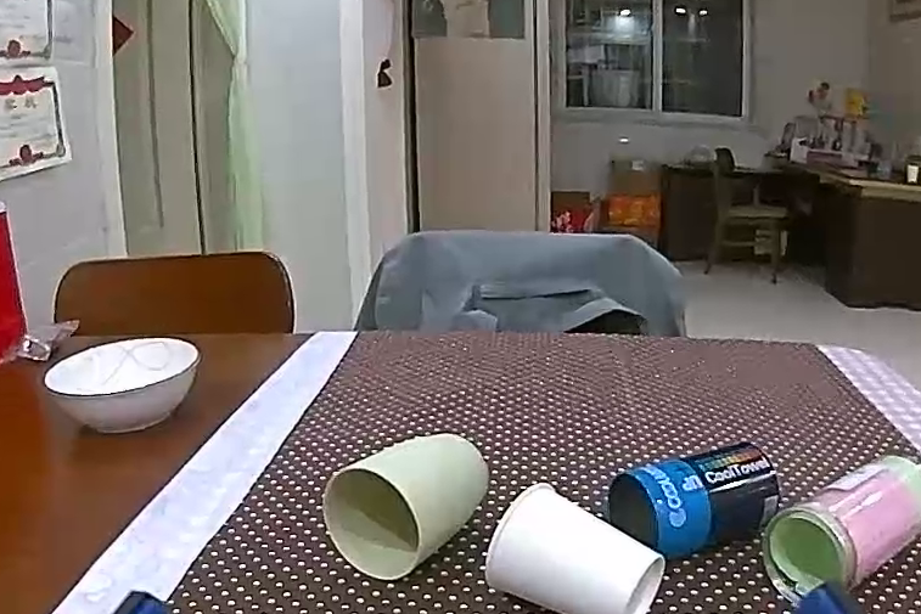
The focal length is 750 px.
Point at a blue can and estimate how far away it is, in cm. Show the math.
Location: (708, 500)
Opposite edges: (683, 458), (702, 550)
Size in the image = √((702 − 683)² + (550 − 458)²) = 94 px
True size ≈ 6.2 cm
Distance = focal length × true size ÷ size in the image = 750 × 6.2 ÷ 94 = 49.5 cm
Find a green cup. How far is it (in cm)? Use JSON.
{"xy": [425, 489], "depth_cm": 46.2}
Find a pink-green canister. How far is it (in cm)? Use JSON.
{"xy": [851, 527], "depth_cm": 40.9}
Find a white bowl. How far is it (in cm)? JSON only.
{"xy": [121, 395], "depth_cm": 65.0}
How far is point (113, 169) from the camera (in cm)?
154.0
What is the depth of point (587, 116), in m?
4.930
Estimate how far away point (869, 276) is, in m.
3.697
